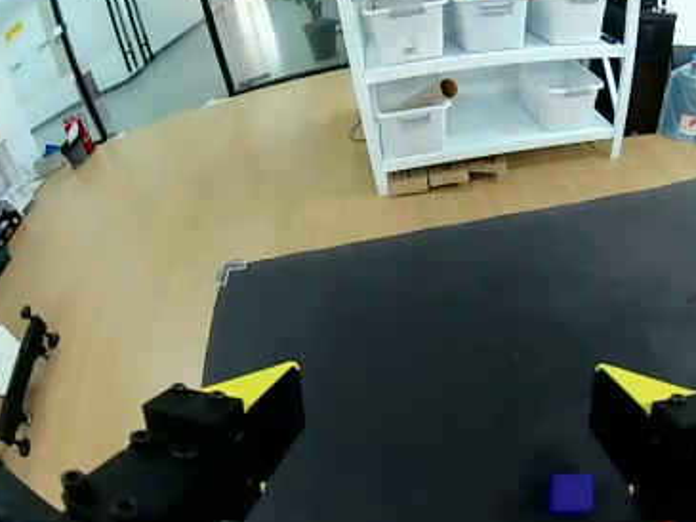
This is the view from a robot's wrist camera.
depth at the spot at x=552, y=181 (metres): 1.51
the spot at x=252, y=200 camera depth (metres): 1.93
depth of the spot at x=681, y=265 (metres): 0.33
